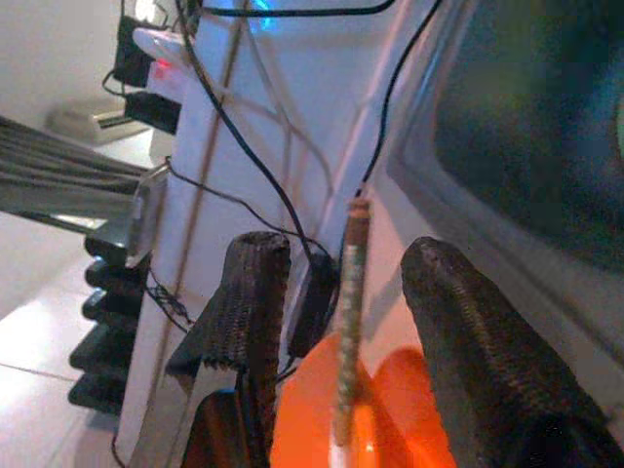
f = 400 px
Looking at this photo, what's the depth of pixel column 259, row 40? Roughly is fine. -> 411 mm or so.
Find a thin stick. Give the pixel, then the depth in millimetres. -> column 348, row 313, 124 mm
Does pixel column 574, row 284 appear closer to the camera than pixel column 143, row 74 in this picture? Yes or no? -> yes
